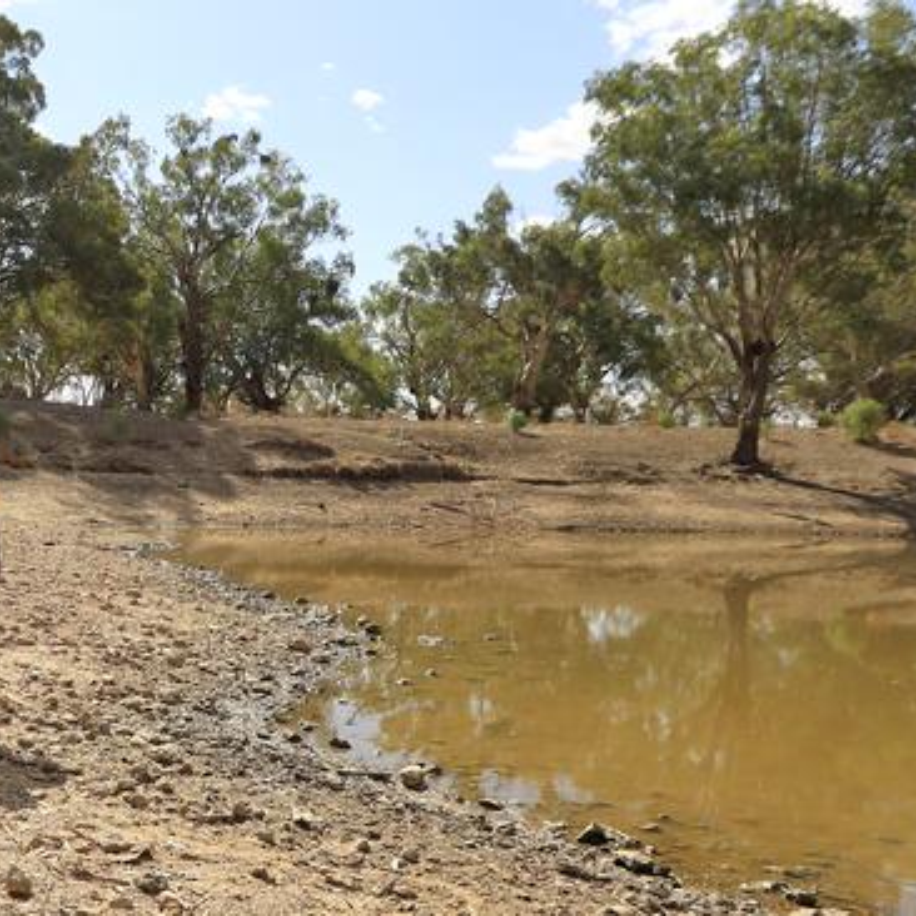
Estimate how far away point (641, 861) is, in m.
6.18
